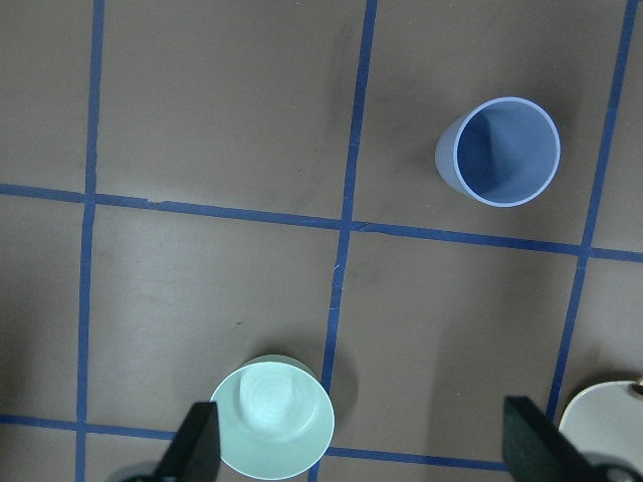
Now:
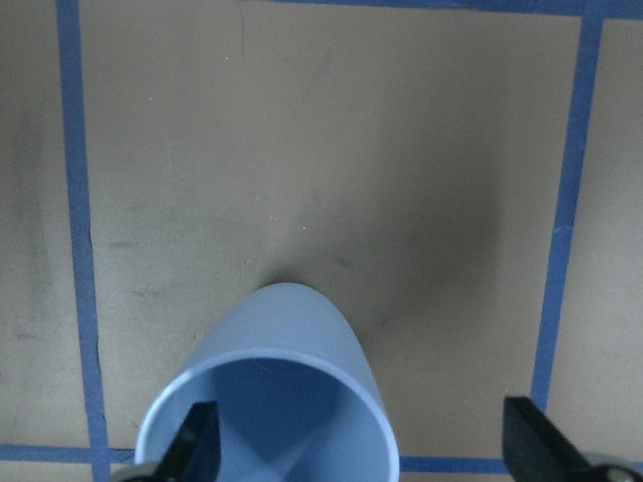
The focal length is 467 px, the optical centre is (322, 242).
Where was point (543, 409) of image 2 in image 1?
[596, 213]
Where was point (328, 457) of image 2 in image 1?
[503, 191]
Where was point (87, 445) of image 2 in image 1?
[340, 218]
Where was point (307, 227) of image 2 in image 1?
[480, 97]
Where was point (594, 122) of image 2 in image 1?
[630, 52]
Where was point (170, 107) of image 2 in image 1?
[418, 28]
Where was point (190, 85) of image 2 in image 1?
[430, 17]
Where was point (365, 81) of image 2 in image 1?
[518, 22]
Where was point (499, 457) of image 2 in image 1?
[570, 242]
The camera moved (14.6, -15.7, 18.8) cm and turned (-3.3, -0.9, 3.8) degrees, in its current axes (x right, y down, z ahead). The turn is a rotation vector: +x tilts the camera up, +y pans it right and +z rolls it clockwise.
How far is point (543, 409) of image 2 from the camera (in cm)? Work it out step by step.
In image 1: (596, 213)
Lens distortion: small
Without the rotation = (596, 213) rotated by (3.3, 0.9, -3.8) degrees = (604, 167)
Disparity in y = 167 − 409 = -242 px
Pixels from centre = 167 − 242 = -75 px
Depth = (focal length × move down − pixels from centre × move ahead) ÷ disparity = (467 × (-15.7) − (-75) × 18.8) ÷ (-242) = (-7331.9 − (-1410)) ÷ (-242) = -5921.9 ÷ (-242) = 24.5 cm
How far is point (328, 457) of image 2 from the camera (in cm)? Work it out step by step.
In image 1: (503, 191)
Lens distortion: small
Without the rotation = (503, 191) rotated by (3.3, 0.9, -3.8) degrees = (508, 151)
Disparity in y = 151 − 457 = -306 px
Pixels from centre = 151 − 242 = -91 px
Depth = (focal length × move down − pixels from centre × move ahead) ÷ disparity = (467 × (-15.7) − (-91) × 18.8) ÷ (-306) = (-7331.9 − (-1710.8)) ÷ (-306) = -5621.1 ÷ (-306) = 18.4 cm
